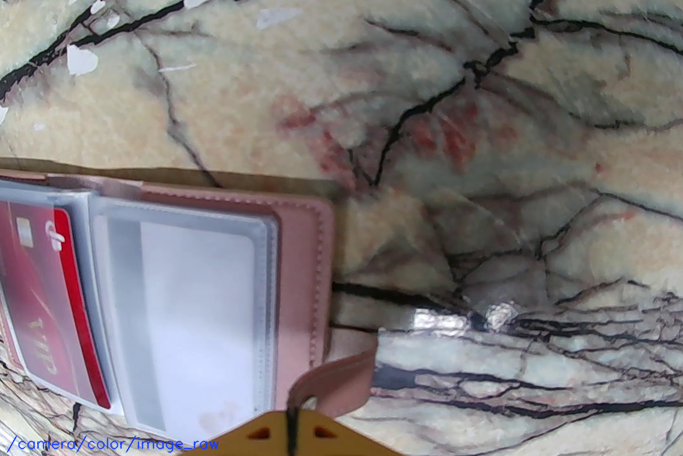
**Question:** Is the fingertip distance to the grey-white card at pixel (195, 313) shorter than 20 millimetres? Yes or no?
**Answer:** No

